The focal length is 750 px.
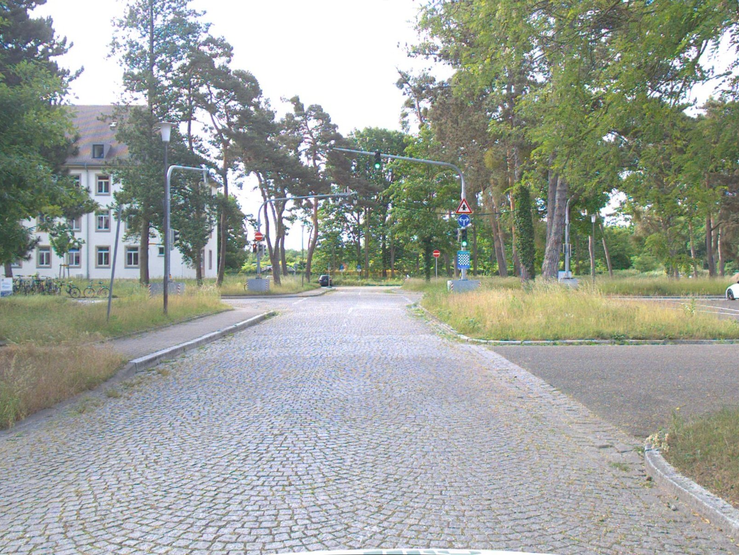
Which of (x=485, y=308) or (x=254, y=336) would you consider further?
(x=485, y=308)

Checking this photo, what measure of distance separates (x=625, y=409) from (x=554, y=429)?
5.09 feet

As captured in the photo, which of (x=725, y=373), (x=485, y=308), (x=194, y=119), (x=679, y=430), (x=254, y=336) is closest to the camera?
(x=679, y=430)

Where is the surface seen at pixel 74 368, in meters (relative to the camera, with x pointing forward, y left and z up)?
(10.45, 4.11, -1.21)

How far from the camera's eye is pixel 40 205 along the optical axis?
12.1 metres

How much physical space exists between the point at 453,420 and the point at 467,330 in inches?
454

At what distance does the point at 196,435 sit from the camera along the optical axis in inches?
282

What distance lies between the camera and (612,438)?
23.9 feet

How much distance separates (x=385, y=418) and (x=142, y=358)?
21.5 ft

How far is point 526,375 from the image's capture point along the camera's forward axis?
11.6 metres

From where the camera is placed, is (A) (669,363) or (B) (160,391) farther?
(A) (669,363)

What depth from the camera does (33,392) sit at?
874cm

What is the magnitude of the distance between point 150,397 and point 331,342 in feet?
23.3

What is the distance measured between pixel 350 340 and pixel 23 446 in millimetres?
10122

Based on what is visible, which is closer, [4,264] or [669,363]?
[4,264]

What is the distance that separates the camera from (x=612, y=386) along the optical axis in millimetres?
10071

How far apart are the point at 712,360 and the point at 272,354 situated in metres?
7.77

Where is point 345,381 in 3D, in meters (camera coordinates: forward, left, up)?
(10.40, 0.34, -1.38)

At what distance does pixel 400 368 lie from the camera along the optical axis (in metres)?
11.9

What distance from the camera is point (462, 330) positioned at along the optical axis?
64.3 feet

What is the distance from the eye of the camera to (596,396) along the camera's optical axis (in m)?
9.40

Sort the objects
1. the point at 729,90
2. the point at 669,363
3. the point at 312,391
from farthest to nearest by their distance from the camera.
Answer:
the point at 669,363
the point at 312,391
the point at 729,90

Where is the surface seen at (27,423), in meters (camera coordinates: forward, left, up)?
(8.33, 3.79, -1.54)
